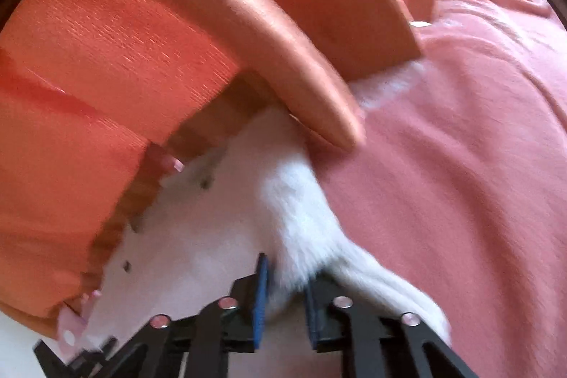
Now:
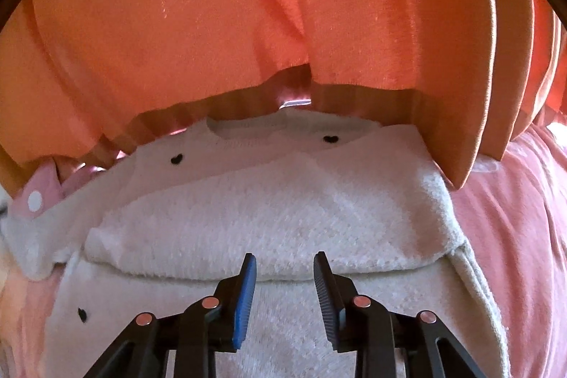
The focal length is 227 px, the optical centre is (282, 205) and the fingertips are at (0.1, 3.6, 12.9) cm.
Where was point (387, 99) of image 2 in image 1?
[223, 106]
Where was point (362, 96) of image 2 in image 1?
[198, 124]
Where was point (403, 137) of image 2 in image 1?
[254, 139]
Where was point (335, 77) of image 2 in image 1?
[165, 131]
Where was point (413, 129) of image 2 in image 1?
[271, 112]
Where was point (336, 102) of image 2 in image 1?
[187, 147]
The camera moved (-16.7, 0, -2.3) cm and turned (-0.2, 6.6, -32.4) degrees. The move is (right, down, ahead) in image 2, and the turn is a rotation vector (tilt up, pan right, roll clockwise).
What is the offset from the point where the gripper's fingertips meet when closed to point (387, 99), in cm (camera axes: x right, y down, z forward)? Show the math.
Same point in image 1: (223, 106)
Lens distortion: too large to triangulate
Depth ≈ 25.9 cm
Right of the camera ≈ 14.3 cm
Down from the camera ≈ -14.3 cm
Offset = (right, down, depth) - fingertips = (14.3, -14.3, 25.9) - (0.1, 3.6, 12.9) = (14.2, -17.9, 13.0) cm
Between the fingers? no
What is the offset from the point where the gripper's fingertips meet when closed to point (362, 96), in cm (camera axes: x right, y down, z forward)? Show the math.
Same point in image 1: (198, 124)
Lens distortion: too large to triangulate
Depth ≈ 26.6 cm
Right of the camera ≈ 10.8 cm
Down from the camera ≈ -14.7 cm
Offset = (right, down, depth) - fingertips = (10.8, -14.7, 26.6) - (0.1, 3.6, 12.9) = (10.7, -18.3, 13.7) cm
Between the fingers? no
